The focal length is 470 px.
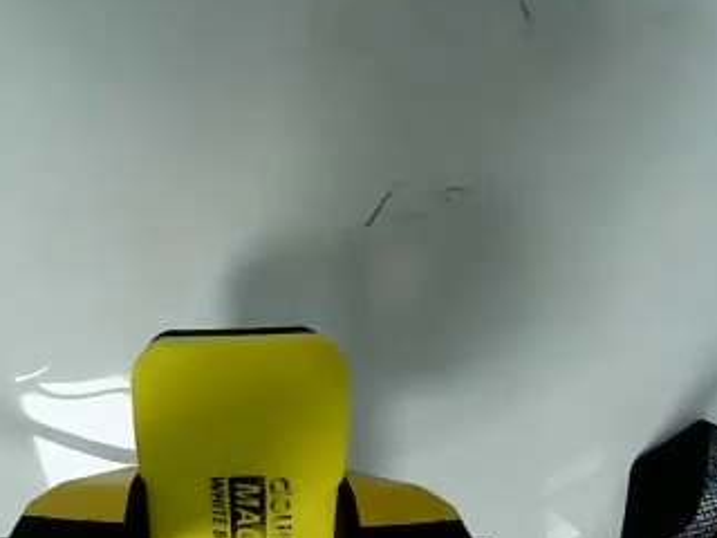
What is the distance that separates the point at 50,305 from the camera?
148 mm

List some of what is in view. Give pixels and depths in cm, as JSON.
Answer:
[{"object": "yellow eraser", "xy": [243, 462], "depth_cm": 9.0}]

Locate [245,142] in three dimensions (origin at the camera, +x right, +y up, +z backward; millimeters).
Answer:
(-40, 47, -166)

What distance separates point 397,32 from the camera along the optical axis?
180 millimetres

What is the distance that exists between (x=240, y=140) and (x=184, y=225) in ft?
0.124

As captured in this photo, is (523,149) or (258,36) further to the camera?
(523,149)

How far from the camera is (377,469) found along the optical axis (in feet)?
0.572

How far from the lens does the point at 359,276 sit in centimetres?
17.4

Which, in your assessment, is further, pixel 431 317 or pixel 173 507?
pixel 431 317

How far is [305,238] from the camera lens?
0.557ft

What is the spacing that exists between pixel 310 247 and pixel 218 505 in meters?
0.101

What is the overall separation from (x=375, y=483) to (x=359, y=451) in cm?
8.2

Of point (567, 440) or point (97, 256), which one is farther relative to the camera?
point (567, 440)

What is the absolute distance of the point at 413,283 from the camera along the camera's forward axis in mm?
178

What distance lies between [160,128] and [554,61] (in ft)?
0.590

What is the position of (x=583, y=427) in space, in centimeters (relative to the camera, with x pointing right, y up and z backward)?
(11.0, -7.1, -19.7)

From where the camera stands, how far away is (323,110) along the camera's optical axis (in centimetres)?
17.2

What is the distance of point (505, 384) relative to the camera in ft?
0.613
